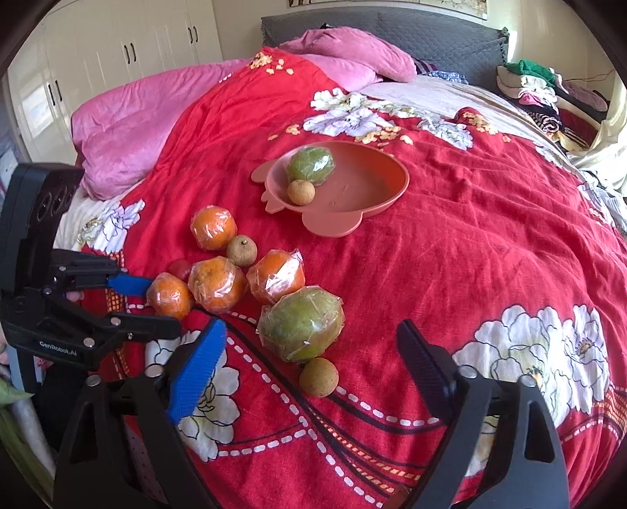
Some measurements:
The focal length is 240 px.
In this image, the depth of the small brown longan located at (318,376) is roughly 4.7 in.
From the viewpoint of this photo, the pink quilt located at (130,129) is 12.9 in away.
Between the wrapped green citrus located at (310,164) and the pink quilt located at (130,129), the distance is 15.9 in.
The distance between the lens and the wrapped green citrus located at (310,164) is 9.2 in.
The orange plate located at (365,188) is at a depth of 9.7 in.
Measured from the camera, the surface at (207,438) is 4.2 in away.
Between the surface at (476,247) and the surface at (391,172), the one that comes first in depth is the surface at (476,247).
